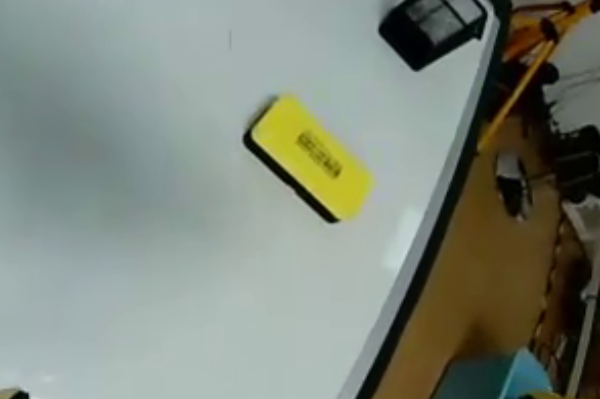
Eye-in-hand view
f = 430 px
Does the whiteboard at (x=82, y=123) or the eraser at (x=310, y=156) sit farther from the camera?
eraser
Looking at this picture, how long is the eraser at (x=310, y=156), in mm?
115
